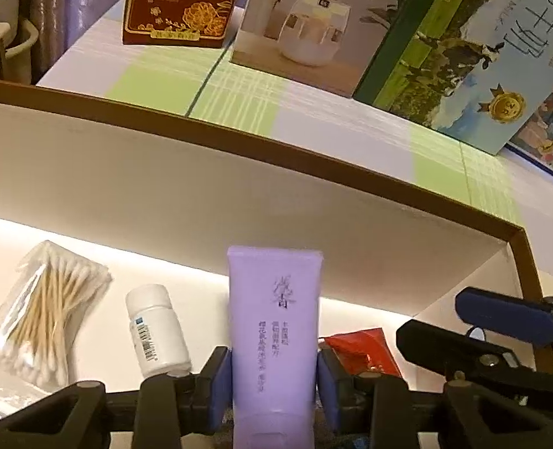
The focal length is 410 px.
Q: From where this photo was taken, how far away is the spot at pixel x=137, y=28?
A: I'd estimate 36.0 centimeters.
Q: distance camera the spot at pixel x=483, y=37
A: Estimated at 33.8 centimeters.
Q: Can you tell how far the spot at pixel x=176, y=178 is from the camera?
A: Looks like 19.0 centimeters.
